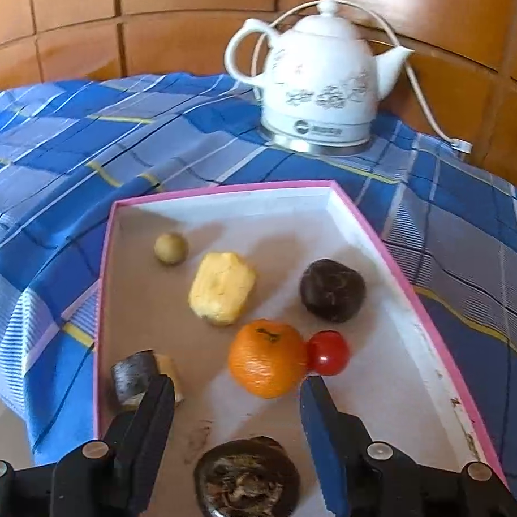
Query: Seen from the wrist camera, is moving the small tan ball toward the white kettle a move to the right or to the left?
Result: Right
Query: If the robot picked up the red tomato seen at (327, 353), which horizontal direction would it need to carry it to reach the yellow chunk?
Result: Left
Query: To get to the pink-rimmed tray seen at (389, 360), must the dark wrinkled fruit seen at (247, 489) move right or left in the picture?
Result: Right
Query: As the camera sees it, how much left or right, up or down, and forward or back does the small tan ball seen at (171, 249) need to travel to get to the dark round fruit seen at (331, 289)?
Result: Right 4.0 in; down 1.1 in; back 1.3 in
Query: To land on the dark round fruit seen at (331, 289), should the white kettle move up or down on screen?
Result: Down
